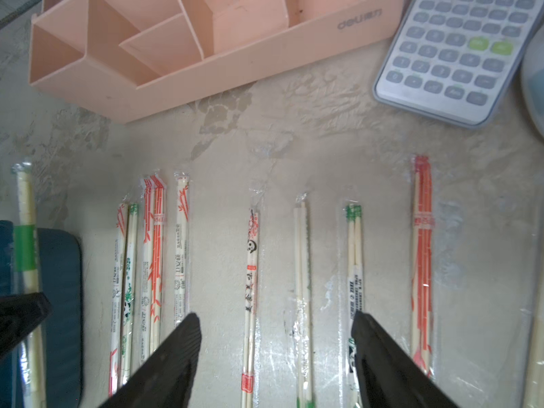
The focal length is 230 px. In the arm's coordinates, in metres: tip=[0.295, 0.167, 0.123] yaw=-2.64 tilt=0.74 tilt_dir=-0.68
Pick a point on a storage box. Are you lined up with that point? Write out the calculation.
Storage box: pixel (129, 58)
Going straight down, the gripper lands at: (320, 293)
Gap right in the image: about -0.170 m
Gap up in the image: about 0.205 m
Image right, in the arm's axes = (cos(yaw), sin(yaw)) = (cos(-2.64), sin(-2.64)) = (-0.877, -0.481)
Image up, in the arm's axes = (-sin(yaw), cos(yaw)) = (0.481, -0.877)
Move = gap right * image right + gap up * image up = -0.170 * (-0.877, -0.481) + 0.205 * (0.481, -0.877) = (0.248, -0.098) m
New position = tip + move = (0.295, 0.167) + (0.248, -0.098) = (0.543, 0.069) m
Distance to move = sqrt(0.248^2 + (-0.098)^2) = 0.267 m
Lined up (within 0.02 m)? 0.267 >= 0.02, so no
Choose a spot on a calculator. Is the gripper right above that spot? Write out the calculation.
Calculator: pixel (457, 47)
Going straight down, the gripper lands at: (320, 293)
Gap right in the image: about 0.110 m
Gap up in the image: about 0.168 m
Image right, in the arm's axes = (cos(yaw), sin(yaw)) = (cos(-2.64), sin(-2.64)) = (-0.877, -0.481)
Image up, in the arm's axes = (-sin(yaw), cos(yaw)) = (0.481, -0.877)
Move = gap right * image right + gap up * image up = 0.110 * (-0.877, -0.481) + 0.168 * (0.481, -0.877) = (-0.016, -0.200) m
New position = tip + move = (0.295, 0.167) + (-0.016, -0.200) = (0.279, -0.033) m
Distance to move = sqrt((-0.016)^2 + (-0.200)^2) = 0.201 m
Lined up (within 0.02 m)? 0.201 >= 0.02, so no
